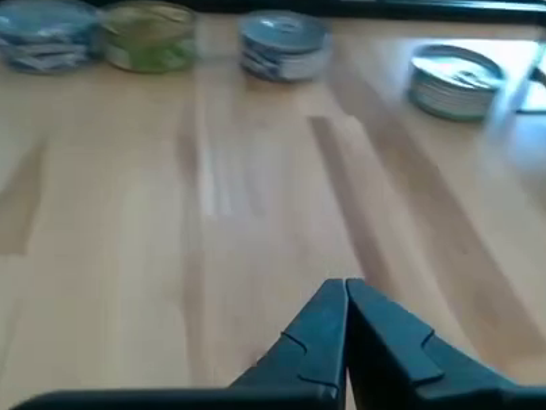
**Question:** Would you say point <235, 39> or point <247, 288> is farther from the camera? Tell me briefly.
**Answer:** Point <235, 39> is deeper.

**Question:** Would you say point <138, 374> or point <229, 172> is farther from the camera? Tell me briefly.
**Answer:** Point <229, 172> is deeper.

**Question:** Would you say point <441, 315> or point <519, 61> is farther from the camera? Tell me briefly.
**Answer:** Point <519, 61> is deeper.

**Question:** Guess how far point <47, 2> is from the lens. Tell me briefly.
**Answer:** It's 415 millimeters away.

